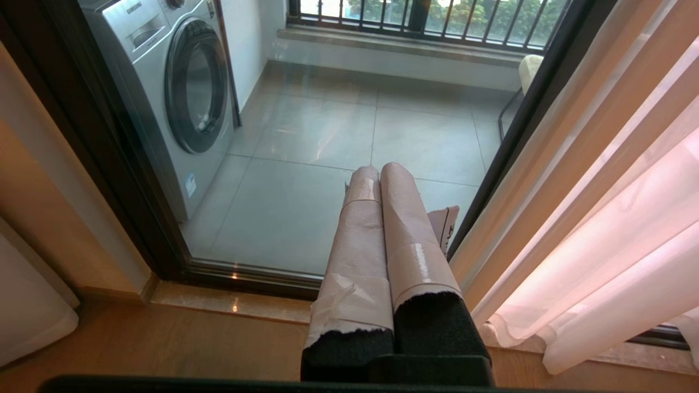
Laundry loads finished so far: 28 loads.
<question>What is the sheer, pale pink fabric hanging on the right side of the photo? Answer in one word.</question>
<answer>Curtain</answer>
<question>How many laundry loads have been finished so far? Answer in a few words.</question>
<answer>28 loads</answer>
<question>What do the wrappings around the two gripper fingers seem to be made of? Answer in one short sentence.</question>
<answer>They seem to be made of paper held on with tape.</answer>
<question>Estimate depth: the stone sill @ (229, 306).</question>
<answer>40.9 inches.</answer>
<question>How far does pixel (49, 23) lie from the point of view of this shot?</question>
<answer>22.3 inches.</answer>
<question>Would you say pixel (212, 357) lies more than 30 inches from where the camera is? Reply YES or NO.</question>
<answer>YES.</answer>
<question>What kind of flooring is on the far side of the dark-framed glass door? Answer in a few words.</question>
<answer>Large grey tiles</answer>
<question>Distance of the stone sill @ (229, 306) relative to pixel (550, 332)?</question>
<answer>36.1 inches.</answer>
